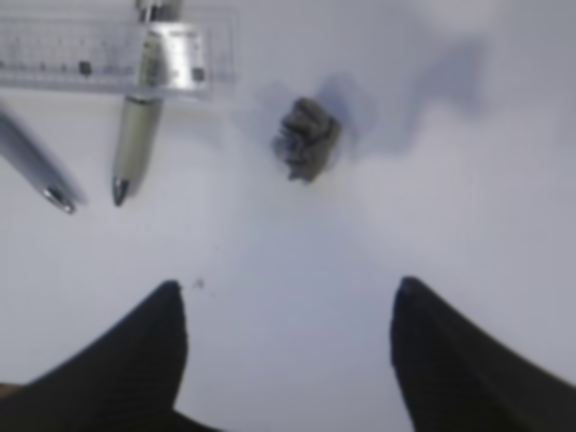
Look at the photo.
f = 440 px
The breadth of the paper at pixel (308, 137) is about 2.4 cm.
